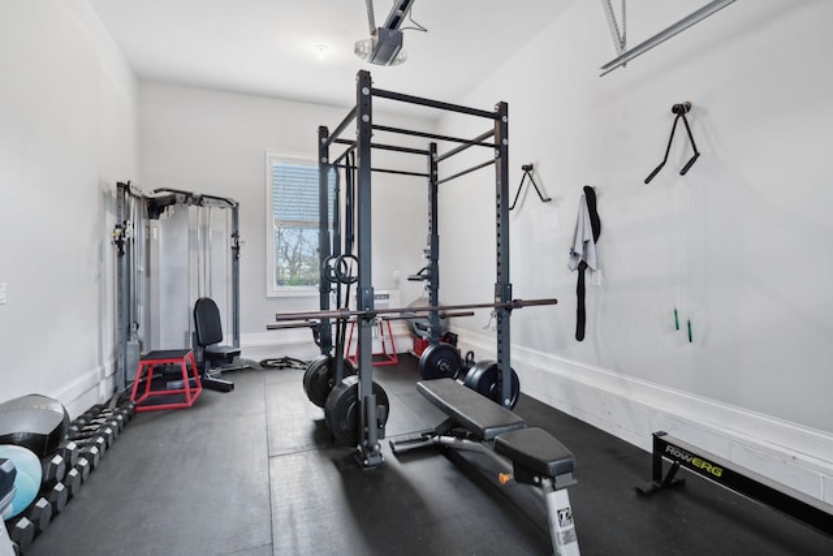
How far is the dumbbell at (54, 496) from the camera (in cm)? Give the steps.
Edge pixels: (51, 486), (63, 510)
Actual size: about 13.0 cm
Size in the image = sqrt((63 - 51)^2 + (510 - 486)^2) = 27 px
Focal length: about 400 px
Depth = focal length * actual size / size in the image = 400 * 13.0 / 27 = 192.6 cm
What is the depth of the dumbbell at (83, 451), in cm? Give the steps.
Edge pixels: (63, 450), (104, 450)
Actual size: about 25.0 cm
Size in the image = 104 - 63 = 41 px
Depth = focal length * actual size / size in the image = 400 * 25.0 / 41 = 243.9 cm
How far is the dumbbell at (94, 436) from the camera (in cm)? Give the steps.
Edge pixels: (69, 435), (117, 436)
Actual size: about 32.9 cm
Size in the image = sqrt((117 - 69)^2 + (436 - 435)^2) = 48 px
Depth = focal length * actual size / size in the image = 400 * 32.9 / 48 = 274.2 cm
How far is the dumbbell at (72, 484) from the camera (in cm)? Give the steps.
Edge pixels: (68, 471), (78, 493)
Actual size: about 13.1 cm
Size in the image = sqrt((78 - 68)^2 + (493 - 471)^2) = 24 px
Depth = focal length * actual size / size in the image = 400 * 13.1 / 24 = 218.3 cm
